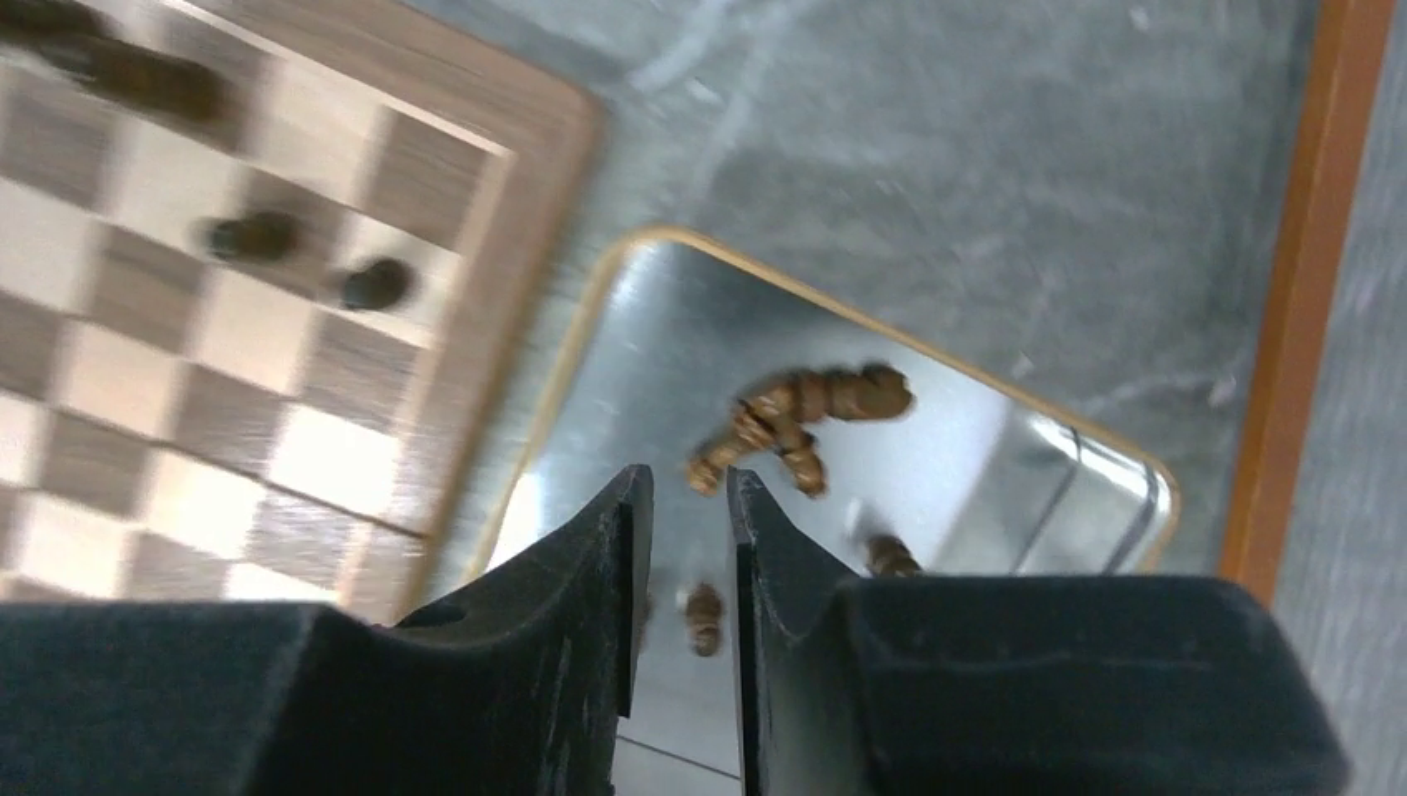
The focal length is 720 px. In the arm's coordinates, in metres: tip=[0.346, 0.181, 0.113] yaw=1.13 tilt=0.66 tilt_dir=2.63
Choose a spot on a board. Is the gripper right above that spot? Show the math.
Board: at (241, 422)
Spot straight below the gripper: (684, 390)
Offset right in the image: about -0.132 m
Offset up in the image: about -0.004 m
Image right, in the arm's axes = (cos(yaw), sin(yaw)) = (cos(1.13), sin(1.13)) = (0.427, 0.904)
Image up, in the arm's axes = (-sin(yaw), cos(yaw)) = (-0.904, 0.427)
Move = offset right * image right + offset up * image up = -0.132 * (0.427, 0.904) + (-0.004) * (-0.904, 0.427) = (-0.053, -0.121) m
Goal = tip + move = (0.346, 0.181) + (-0.053, -0.121) = (0.293, 0.060) m
Length of the move = sqrt((-0.053)^2 + (-0.121)^2) = 0.132 m
Lined up (within 0.02 m)? 0.132 >= 0.02, so no
